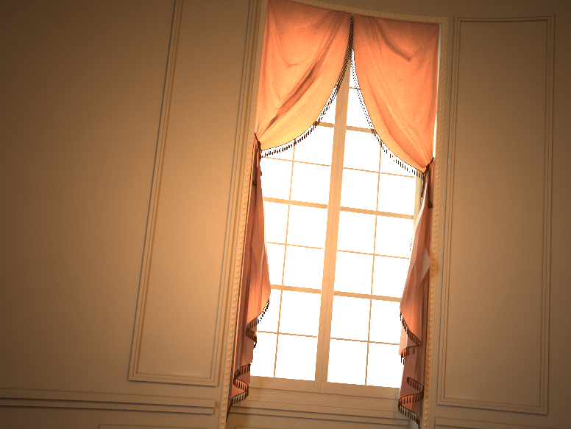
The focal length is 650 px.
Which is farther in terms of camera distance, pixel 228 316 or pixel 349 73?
pixel 349 73

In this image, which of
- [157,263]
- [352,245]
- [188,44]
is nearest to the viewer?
[157,263]

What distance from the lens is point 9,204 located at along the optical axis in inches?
142

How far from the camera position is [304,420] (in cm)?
441

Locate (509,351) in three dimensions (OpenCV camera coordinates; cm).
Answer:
(149, 91, 430)

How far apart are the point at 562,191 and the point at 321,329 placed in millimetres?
1904

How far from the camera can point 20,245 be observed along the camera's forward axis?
362 centimetres

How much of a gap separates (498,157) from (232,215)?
6.30 feet

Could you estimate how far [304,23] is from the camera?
483 centimetres

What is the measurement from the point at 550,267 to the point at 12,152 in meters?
3.44

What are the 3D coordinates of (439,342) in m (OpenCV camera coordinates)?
(1.05, 0.87, 4.38)

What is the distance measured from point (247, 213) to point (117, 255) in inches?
35.9

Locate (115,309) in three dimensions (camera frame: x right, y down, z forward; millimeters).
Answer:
(-1026, 574, 3909)

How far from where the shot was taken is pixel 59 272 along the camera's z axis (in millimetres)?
3750

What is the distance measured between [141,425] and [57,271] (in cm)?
105

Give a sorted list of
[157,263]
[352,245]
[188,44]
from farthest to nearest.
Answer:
1. [352,245]
2. [188,44]
3. [157,263]

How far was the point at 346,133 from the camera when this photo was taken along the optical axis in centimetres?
491

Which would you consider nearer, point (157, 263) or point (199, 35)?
point (157, 263)

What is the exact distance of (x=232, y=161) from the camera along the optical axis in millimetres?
4433

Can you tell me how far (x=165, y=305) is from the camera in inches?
160

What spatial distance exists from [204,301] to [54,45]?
1.78 m

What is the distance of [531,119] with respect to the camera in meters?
4.64

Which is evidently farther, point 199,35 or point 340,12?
point 340,12
